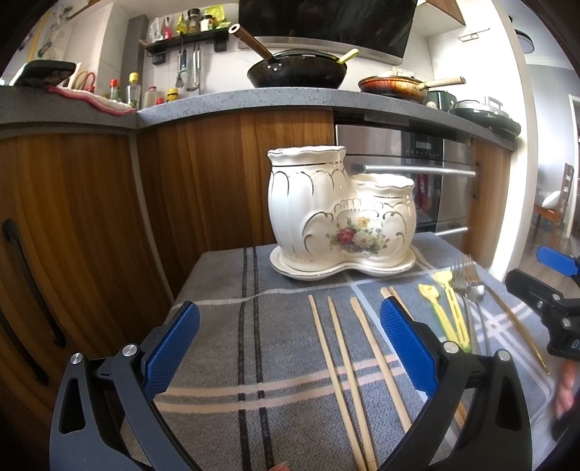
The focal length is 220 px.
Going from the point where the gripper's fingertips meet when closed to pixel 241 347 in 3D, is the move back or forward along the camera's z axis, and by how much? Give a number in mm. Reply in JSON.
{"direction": "forward", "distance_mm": 44}

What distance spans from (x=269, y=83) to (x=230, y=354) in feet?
2.418

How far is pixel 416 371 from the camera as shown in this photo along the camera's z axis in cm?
6.5

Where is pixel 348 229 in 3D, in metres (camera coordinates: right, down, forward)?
(0.060, -0.010, 0.226)

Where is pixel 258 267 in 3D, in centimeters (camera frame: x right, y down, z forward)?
(-4.4, 3.8, 30.0)

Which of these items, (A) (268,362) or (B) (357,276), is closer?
(A) (268,362)

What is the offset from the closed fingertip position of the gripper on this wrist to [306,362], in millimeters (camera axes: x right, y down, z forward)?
(13, 64, 28)

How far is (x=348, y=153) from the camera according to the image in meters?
0.505

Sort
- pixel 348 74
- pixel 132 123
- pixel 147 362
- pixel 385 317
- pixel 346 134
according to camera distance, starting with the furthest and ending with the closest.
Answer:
pixel 348 74 → pixel 346 134 → pixel 132 123 → pixel 385 317 → pixel 147 362

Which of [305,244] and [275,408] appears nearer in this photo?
[275,408]

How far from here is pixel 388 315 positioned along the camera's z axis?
0.101m

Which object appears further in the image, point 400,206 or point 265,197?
point 265,197

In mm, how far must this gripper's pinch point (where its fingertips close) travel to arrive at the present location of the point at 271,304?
106

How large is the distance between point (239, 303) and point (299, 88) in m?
0.432

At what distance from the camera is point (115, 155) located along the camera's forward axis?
31.5 cm

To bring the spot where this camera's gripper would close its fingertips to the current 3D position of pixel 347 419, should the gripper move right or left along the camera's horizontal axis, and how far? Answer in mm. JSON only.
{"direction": "right", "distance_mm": 38}

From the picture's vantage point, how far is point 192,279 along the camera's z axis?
0.919 feet

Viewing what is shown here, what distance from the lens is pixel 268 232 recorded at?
54.1 cm

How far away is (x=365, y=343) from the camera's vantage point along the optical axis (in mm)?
171

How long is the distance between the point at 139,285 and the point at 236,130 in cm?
39.3

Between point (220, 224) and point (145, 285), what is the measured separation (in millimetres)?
230

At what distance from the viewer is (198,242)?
1.677 ft

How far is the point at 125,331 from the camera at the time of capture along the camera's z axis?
29.5 cm

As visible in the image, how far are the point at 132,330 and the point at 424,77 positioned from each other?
1787mm

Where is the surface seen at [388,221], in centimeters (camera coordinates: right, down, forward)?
(9.9, -1.9, 21.2)

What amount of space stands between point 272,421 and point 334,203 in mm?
194

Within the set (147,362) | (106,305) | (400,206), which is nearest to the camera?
(147,362)
